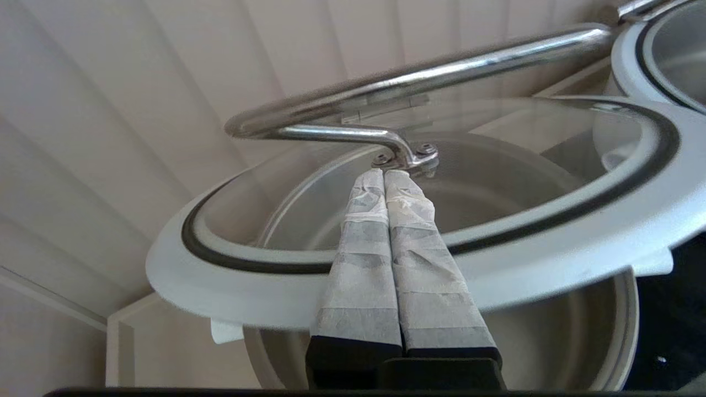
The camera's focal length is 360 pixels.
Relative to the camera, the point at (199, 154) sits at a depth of 39.4 centimetres.
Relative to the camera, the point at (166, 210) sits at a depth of 42.0 centimetres.
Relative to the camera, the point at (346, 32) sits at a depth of 38.0 centimetres.
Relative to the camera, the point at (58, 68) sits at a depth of 28.6 centimetres.
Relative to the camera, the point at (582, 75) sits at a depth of 55.0 centimetres.
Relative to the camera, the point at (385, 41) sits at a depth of 40.6 centimetres.
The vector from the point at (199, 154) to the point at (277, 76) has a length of 12.1 centimetres.
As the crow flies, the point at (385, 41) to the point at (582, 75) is 34.9 centimetres.
